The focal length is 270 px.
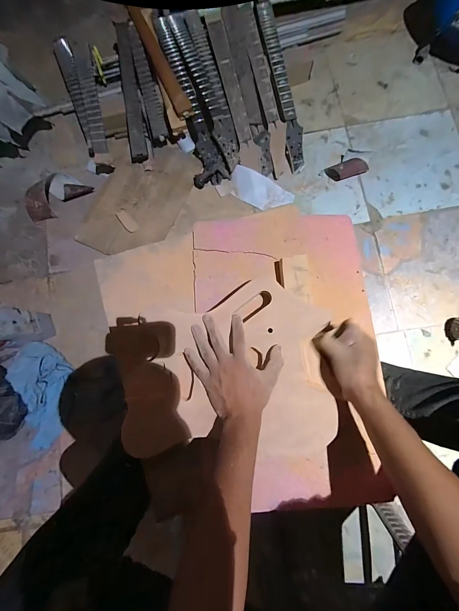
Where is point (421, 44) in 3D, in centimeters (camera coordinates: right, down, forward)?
(77.4, -105.2, 108.3)

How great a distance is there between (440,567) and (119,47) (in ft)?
5.042

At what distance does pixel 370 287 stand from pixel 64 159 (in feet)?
4.106

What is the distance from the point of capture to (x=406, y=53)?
3.517 ft

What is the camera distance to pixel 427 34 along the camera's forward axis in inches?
41.86

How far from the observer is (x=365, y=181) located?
0.998 metres

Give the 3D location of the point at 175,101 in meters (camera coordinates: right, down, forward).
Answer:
(-0.191, -0.723, 0.951)

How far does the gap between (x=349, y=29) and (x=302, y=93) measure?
0.376 m

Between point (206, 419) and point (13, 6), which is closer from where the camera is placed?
point (206, 419)

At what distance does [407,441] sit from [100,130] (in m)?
1.220

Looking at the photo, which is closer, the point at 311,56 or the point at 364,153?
the point at 364,153

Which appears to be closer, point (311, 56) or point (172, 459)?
point (172, 459)

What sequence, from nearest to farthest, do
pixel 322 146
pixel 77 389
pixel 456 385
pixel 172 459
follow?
1. pixel 456 385
2. pixel 172 459
3. pixel 77 389
4. pixel 322 146

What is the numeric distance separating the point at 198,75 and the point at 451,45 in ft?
3.042

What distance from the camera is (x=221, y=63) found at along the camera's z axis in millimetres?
984

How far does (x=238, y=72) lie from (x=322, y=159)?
0.440m

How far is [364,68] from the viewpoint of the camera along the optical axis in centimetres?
108.3

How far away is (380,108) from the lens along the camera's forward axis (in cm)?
104.9

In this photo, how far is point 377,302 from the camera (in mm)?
925

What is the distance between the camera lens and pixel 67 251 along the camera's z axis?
1.013 m

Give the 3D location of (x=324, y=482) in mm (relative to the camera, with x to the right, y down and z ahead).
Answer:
(163, 305, 462)

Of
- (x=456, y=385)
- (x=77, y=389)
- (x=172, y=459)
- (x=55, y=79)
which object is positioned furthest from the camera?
(x=55, y=79)

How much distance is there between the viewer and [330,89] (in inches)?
42.25
